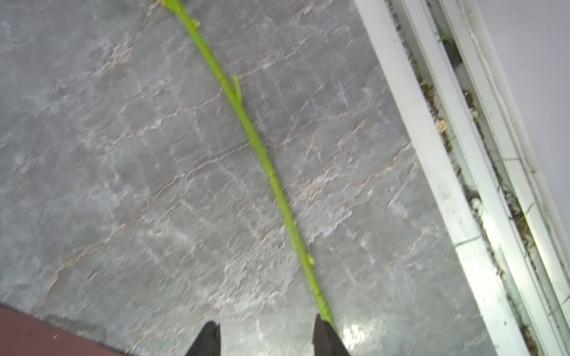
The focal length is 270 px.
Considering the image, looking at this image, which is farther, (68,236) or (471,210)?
(471,210)

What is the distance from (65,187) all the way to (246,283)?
12.1cm

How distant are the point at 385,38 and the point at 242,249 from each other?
0.135 m

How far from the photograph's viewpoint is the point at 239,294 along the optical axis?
0.523 feet

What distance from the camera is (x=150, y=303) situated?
0.522 ft

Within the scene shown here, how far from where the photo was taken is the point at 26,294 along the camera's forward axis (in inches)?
6.21

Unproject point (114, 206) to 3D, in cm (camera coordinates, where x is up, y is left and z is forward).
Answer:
(-1.6, 10.1, 15.4)

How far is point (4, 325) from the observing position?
0.159 metres

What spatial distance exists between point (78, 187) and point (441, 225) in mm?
211

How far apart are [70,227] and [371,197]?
0.179m

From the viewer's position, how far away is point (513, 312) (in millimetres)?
185

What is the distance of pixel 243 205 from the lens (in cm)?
15.6

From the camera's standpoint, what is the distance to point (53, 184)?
153 mm

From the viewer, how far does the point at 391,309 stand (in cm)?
16.2

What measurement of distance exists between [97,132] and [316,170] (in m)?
0.129

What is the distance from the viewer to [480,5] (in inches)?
7.20

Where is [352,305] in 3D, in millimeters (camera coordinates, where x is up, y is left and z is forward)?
(-70, -39, 161)

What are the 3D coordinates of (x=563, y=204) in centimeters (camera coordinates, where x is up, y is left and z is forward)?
(-1.7, -18.2, 19.2)

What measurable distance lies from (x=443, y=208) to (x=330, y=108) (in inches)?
3.59

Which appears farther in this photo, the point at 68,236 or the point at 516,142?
the point at 516,142

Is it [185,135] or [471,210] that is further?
[471,210]
